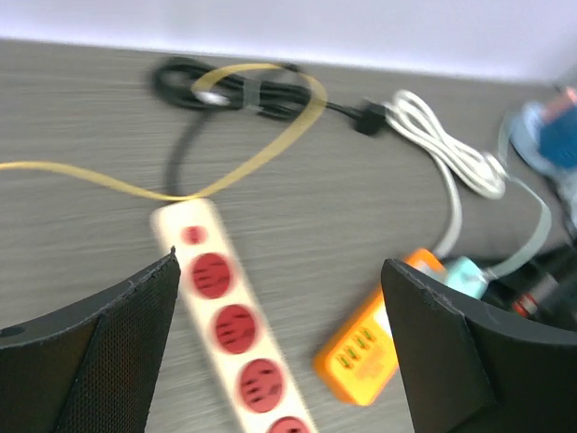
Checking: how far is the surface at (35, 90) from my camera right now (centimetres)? 33.0 centimeters
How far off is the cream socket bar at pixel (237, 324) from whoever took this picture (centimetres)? 27.6 centimeters
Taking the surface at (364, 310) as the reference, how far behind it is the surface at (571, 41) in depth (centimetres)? 23.2 centimeters
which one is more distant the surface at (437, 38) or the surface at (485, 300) the surface at (437, 38)
